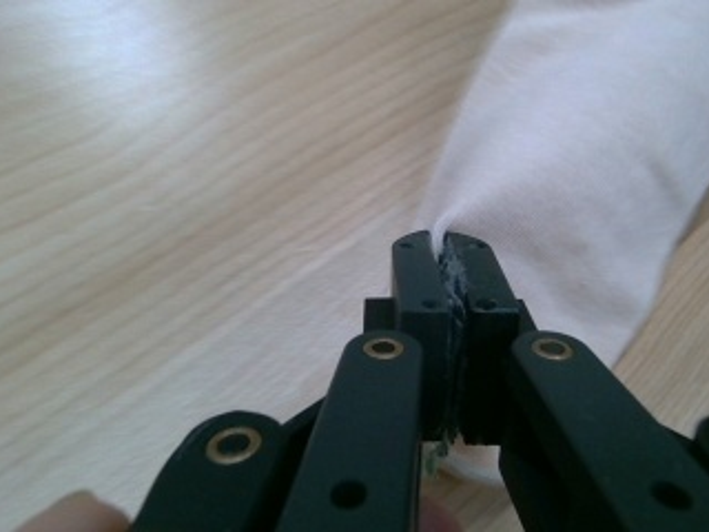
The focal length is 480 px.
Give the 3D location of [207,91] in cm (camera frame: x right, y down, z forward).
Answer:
(-4.7, -5.6, 15.7)

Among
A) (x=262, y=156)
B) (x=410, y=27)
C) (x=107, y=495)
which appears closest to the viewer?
(x=107, y=495)

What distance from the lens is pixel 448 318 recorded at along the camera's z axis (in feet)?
0.252

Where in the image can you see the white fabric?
(586, 156)

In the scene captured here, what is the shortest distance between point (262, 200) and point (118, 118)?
5.3 centimetres

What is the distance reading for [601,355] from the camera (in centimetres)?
10.9

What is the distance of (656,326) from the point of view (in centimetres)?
12.3

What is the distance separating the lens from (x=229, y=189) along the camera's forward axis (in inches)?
5.45

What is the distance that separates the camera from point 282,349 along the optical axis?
0.116 meters

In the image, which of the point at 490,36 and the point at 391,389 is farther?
the point at 490,36

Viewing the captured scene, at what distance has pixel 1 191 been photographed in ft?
0.433

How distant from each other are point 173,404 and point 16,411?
0.031 meters

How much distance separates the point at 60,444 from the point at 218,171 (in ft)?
0.255

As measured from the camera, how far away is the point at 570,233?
0.112 m

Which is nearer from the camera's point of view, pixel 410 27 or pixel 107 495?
pixel 107 495

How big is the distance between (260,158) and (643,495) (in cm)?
12.8

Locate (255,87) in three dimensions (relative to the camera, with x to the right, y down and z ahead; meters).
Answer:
(-0.032, -0.059, 0.160)

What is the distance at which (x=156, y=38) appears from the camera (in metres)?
0.168
